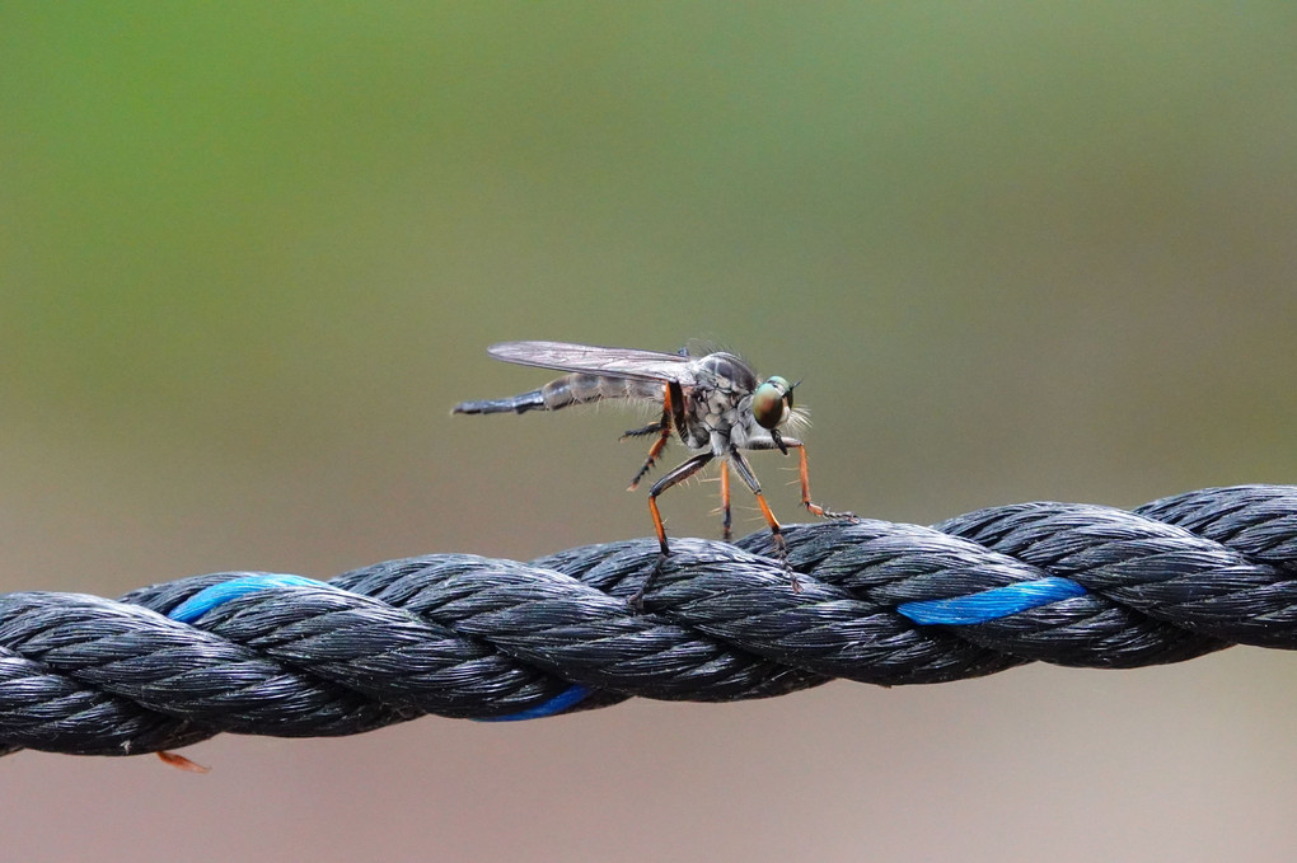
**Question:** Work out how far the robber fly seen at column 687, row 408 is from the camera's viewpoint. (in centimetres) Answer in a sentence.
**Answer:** The camera is separated from the robber fly seen at column 687, row 408 by 7.0cm.

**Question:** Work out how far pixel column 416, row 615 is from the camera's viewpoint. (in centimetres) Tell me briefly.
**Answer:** The camera is separated from pixel column 416, row 615 by 5.5cm.

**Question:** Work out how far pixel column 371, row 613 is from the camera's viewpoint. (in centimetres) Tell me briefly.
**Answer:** The camera is separated from pixel column 371, row 613 by 5.4cm.

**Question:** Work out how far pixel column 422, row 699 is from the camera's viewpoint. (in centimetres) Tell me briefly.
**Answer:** The camera is separated from pixel column 422, row 699 by 5.4cm.

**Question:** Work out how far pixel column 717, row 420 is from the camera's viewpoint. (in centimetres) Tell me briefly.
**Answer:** The camera is separated from pixel column 717, row 420 by 7.0cm.

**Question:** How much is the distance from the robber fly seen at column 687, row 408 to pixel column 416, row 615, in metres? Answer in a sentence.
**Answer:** The Euclidean distance from the robber fly seen at column 687, row 408 to pixel column 416, row 615 measures 0.020m.

